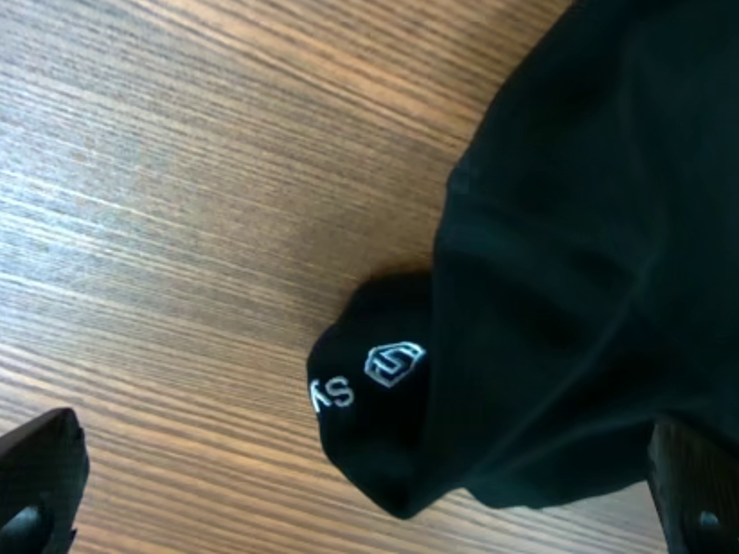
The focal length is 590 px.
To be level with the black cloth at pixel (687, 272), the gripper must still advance 9.2 cm.
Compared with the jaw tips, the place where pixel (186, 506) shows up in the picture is lower.
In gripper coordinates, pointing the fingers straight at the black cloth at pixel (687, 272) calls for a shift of 10.3 cm right and 2.2 cm down.
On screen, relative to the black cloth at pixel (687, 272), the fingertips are lower.
